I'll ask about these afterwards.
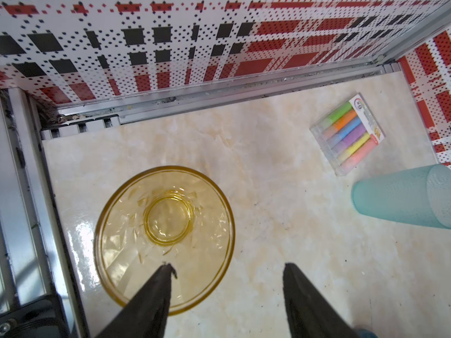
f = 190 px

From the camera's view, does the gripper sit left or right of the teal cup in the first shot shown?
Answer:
Left.
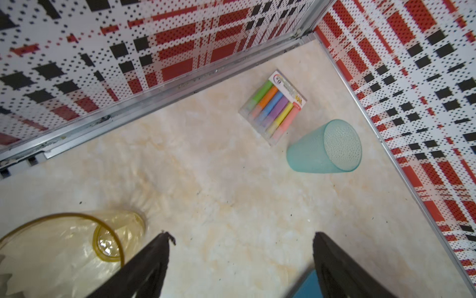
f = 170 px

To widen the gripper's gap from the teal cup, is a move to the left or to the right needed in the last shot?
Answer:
Left.
